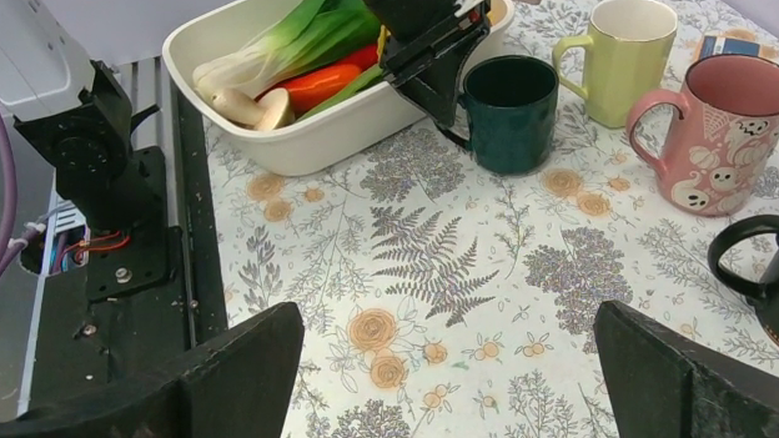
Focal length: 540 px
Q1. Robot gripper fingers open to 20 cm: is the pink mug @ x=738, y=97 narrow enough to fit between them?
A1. yes

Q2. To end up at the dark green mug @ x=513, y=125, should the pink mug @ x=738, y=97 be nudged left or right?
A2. left

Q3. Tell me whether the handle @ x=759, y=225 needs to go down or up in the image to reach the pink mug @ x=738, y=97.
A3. up

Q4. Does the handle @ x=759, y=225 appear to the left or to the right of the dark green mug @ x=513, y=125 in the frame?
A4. right

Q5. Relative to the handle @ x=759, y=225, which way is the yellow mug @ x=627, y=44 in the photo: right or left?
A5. left

